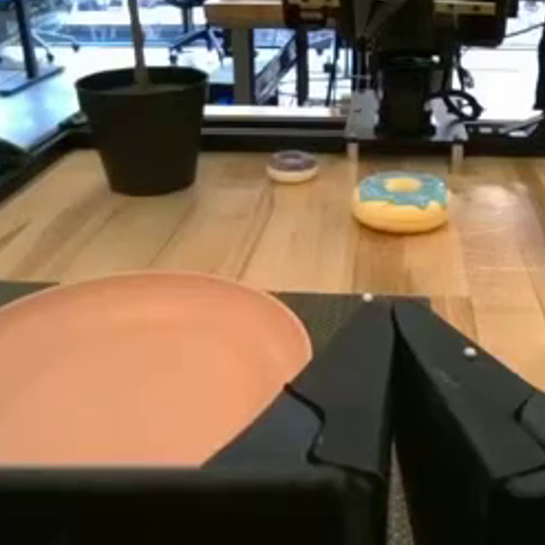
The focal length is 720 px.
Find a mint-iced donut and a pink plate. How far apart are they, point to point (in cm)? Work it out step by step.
Mint-iced donut: pixel (400, 197), depth ≈ 57.5 cm
Pink plate: pixel (115, 371), depth ≈ 38.8 cm
Gap in the image plane ≈ 19.9 cm
Depth gap = 57.5 - 38.8 = 18.7 cm
Total distance = √(gap in the image plane² + depth gap²) = √(19.9² + 18.7²) = 27.3 cm
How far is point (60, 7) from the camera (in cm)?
452.5
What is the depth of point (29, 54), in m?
4.276
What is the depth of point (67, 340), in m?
0.410
